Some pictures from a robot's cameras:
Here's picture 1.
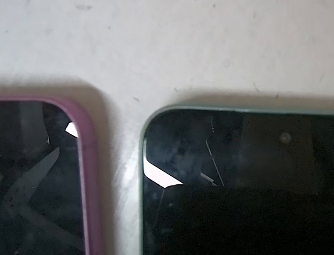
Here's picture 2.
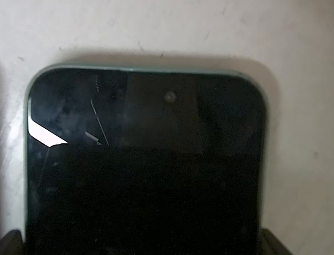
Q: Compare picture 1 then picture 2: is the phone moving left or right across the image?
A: left
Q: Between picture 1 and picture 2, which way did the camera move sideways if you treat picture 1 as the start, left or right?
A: right
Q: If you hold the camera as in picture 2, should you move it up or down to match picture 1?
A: up
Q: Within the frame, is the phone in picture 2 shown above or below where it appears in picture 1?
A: above
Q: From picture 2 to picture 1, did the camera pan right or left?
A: left
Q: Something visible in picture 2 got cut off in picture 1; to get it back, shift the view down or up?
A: down
